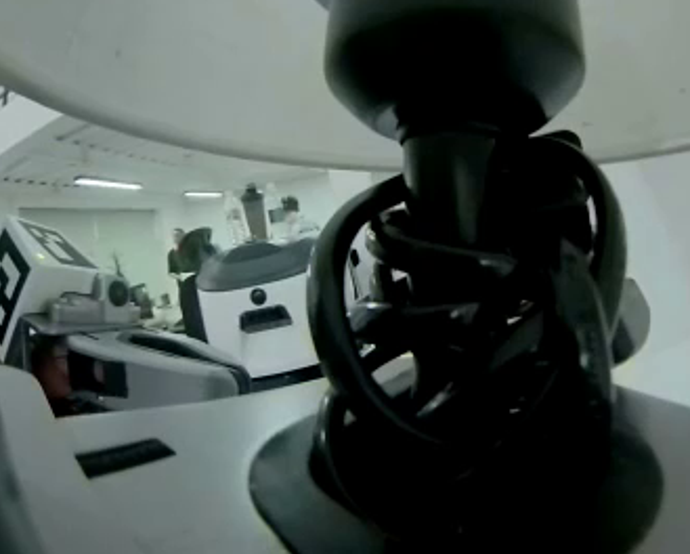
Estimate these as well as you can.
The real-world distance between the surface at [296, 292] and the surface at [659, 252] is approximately 38.3 inches.
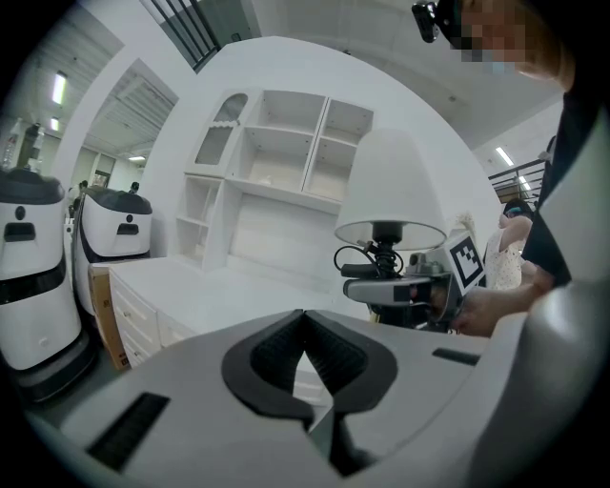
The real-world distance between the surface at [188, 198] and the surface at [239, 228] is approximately 14.8 inches.
